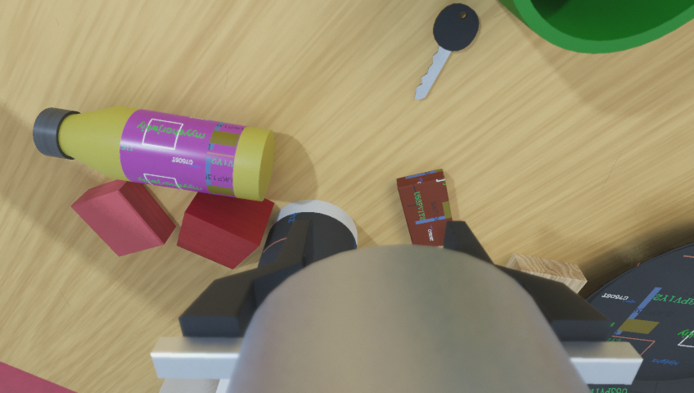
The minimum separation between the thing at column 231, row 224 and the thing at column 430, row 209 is 93 mm.
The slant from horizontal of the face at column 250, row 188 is 9 degrees.
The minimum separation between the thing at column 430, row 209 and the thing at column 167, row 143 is 87 mm.
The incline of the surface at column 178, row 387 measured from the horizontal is 90 degrees.
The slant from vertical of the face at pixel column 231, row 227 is 1 degree.
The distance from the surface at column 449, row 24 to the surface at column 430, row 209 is 118 mm.
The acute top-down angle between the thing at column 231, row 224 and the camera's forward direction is 28 degrees.
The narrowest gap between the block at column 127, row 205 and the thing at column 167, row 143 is 17 mm.
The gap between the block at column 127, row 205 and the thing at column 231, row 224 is 6 mm.
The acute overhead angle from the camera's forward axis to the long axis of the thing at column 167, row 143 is 85 degrees.
